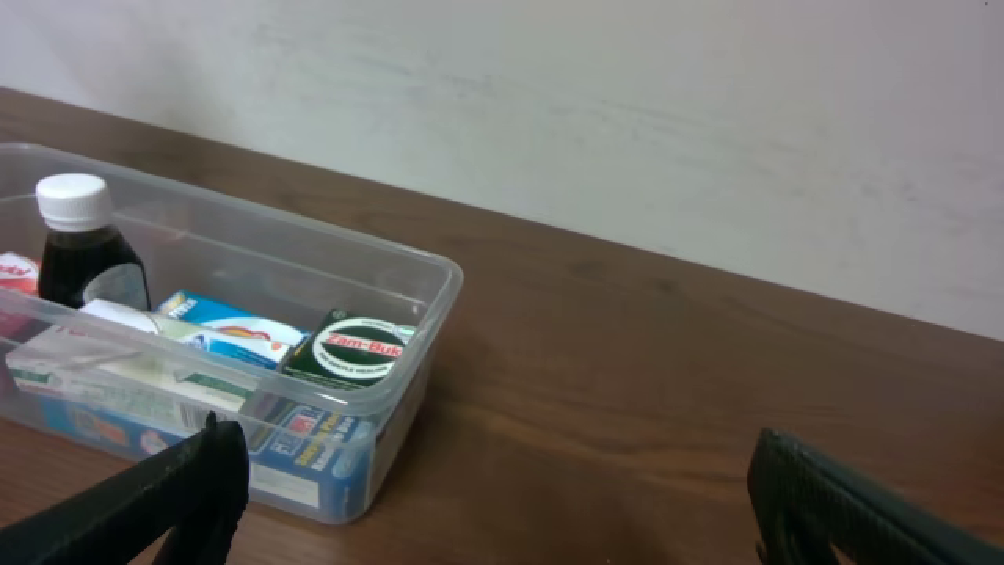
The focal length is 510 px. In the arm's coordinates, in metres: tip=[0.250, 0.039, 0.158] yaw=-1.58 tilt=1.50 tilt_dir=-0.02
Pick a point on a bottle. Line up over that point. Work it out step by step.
Bottle: at (71, 237)
Spot straight below the gripper: below the image
Offset right in the image ≈ -0.233 m
Offset up in the image ≈ 0.189 m
Image right, in the arm's axes = (cos(yaw), sin(yaw)) = (cos(-1.58), sin(-1.58)) = (-0.009, -1.000)
Image up, in the arm's axes = (-sin(yaw), cos(yaw)) = (1.000, -0.009)
Move = offset right × image right + offset up × image up = -0.233 × (-0.009, -1.000) + 0.189 × (1.000, -0.009) = (0.191, 0.231) m
New position = tip + move = (0.250, 0.039) + (0.191, 0.231) = (0.441, 0.270) m
Distance to move = √(0.191² + 0.231²) = 0.300 m
Lined up before the move (within 0.02 m)? 0.300 ≥ 0.02, so no
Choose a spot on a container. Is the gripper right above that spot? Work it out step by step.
Container: at (411, 270)
Spot straight below the gripper: below the image
Offset right in the image ≈ -0.045 m
Offset up in the image ≈ 0.214 m
Image right, in the arm's axes = (cos(yaw), sin(yaw)) = (cos(-1.58), sin(-1.58)) = (-0.009, -1.000)
Image up, in the arm's axes = (-sin(yaw), cos(yaw)) = (1.000, -0.009)
Move = offset right × image right + offset up × image up = -0.045 × (-0.009, -1.000) + 0.214 × (1.000, -0.009) = (0.214, 0.043) m
New position = tip + move = (0.250, 0.039) + (0.214, 0.043) = (0.464, 0.082) m
Distance to move = √(0.214² + 0.043²) = 0.218 m
Lined up (within 0.02 m)? 0.218 ≥ 0.02, so no
